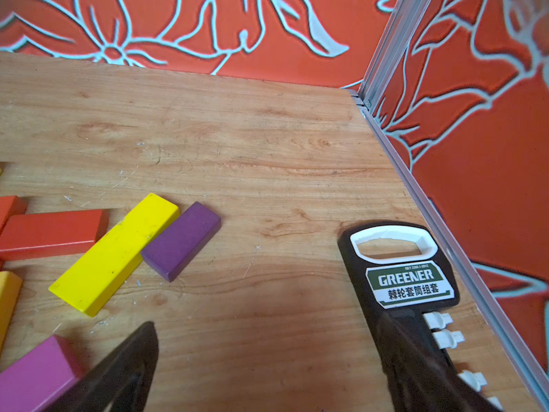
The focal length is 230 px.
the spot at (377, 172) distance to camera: 0.305 m
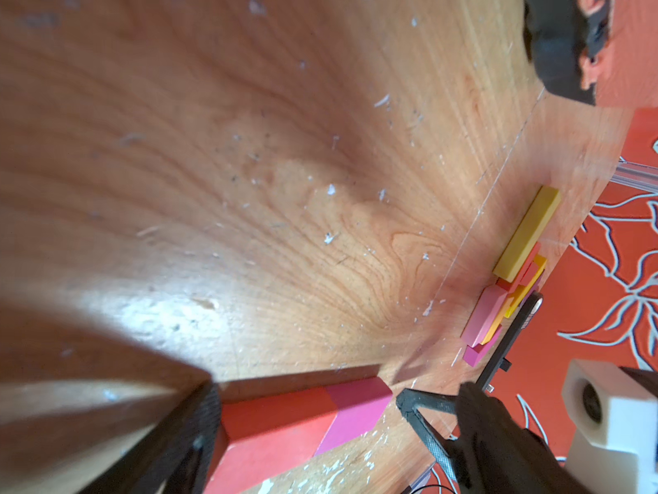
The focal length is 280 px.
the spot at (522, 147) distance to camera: 0.180 m
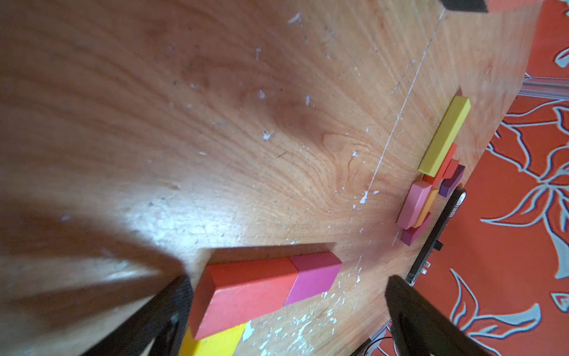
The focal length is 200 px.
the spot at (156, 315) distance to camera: 0.073 m
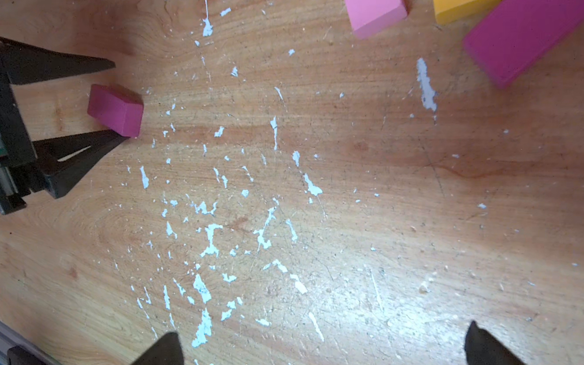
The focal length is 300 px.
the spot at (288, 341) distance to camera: 0.216 m
